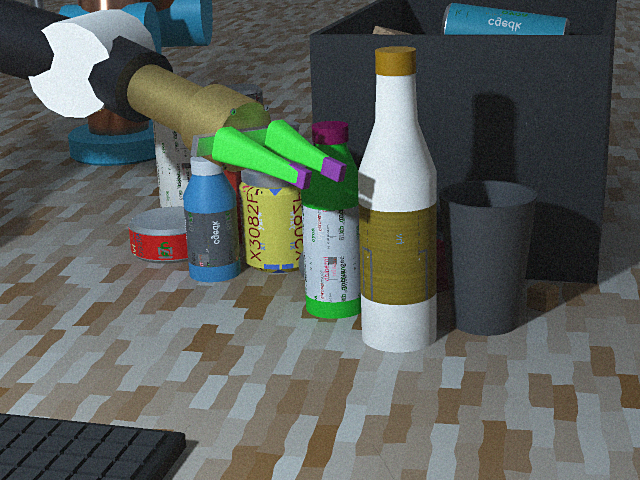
<question>camera distance: the cup at [486, 252] less than the spot at [630, 440]? (Y/N)</question>
<answer>N.</answer>
<question>What's the range from the camera to the can at [159, 235]? In m, please. No need to be exact.</question>
<answer>About 1.01 m.</answer>
<question>how far away is the spot at [52, 402] from the camera in this shot
In m, please. No need to be exact.</question>
<answer>About 0.75 m.</answer>
<question>Checking: how far is the bottle at [397, 215] from my camera right now? In m, please. No need to be exact.</question>
<answer>About 0.77 m.</answer>
<question>From the camera, how far is the spot at [240, 233]? In m, please. No need to be exact.</question>
<answer>About 1.06 m.</answer>
<question>The spot at [65, 108] is how far from the camera? In m, please. No need to be exact.</question>
<answer>About 0.85 m.</answer>
